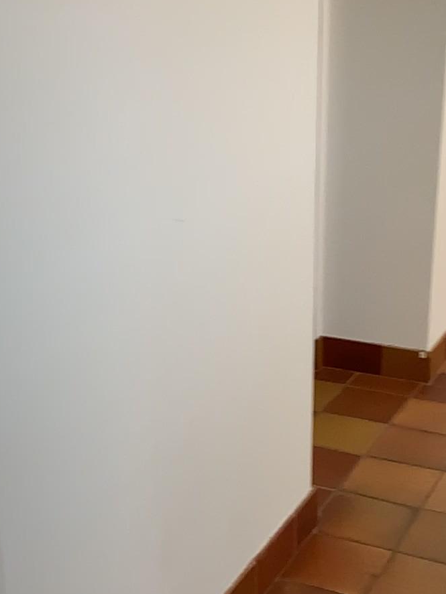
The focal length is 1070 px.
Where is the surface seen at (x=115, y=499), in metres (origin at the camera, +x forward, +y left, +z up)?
(1.93, 0.20, -0.37)

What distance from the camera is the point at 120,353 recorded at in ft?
6.14

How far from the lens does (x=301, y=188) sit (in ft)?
7.87

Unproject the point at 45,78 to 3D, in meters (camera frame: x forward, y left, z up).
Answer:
(1.58, 0.26, 0.32)

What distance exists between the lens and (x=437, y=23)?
3486 millimetres

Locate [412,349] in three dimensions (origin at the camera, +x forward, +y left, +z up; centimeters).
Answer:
(396, -70, -20)

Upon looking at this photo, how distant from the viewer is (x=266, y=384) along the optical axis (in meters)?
2.49

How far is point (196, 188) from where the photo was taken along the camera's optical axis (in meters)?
2.06

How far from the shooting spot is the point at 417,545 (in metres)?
2.82

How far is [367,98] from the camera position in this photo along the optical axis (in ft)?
12.1

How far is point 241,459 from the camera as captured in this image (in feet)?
8.01

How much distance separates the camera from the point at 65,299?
5.56 ft
